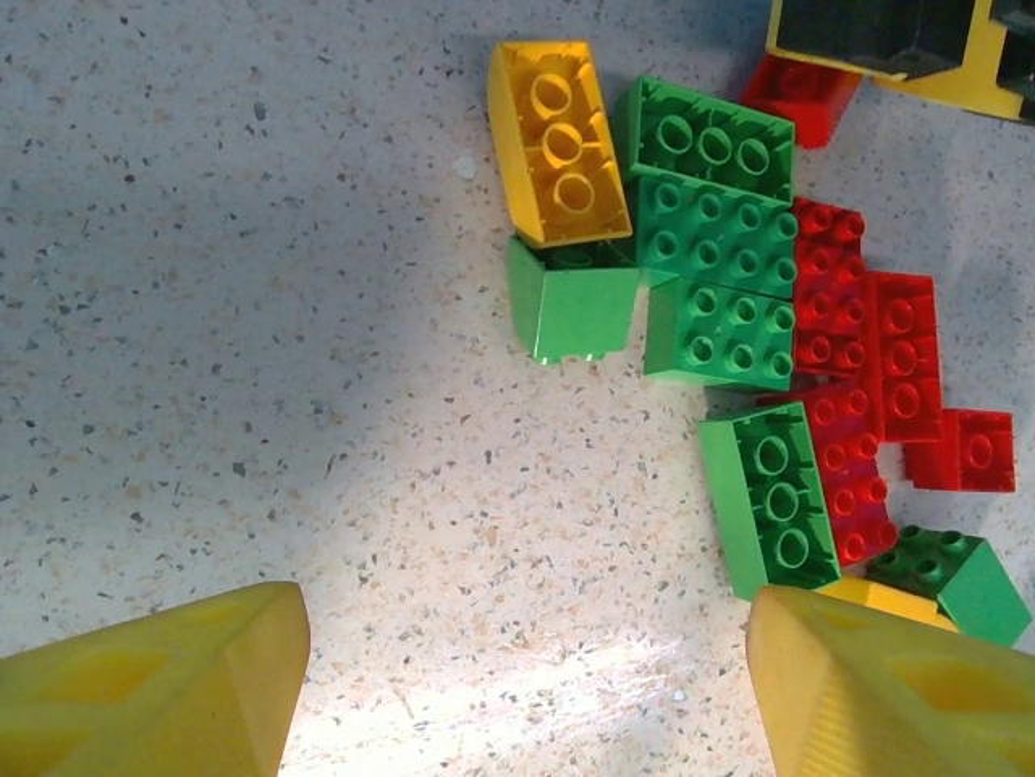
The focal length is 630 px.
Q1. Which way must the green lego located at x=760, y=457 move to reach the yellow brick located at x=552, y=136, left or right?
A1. Left

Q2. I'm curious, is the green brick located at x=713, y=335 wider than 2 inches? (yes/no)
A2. No

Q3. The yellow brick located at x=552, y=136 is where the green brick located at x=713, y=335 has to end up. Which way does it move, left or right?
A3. Left

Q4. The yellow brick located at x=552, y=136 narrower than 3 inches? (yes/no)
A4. Yes

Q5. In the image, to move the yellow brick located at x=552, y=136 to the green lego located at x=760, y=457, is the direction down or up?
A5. Down

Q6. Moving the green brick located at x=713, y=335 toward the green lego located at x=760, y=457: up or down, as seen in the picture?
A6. Down

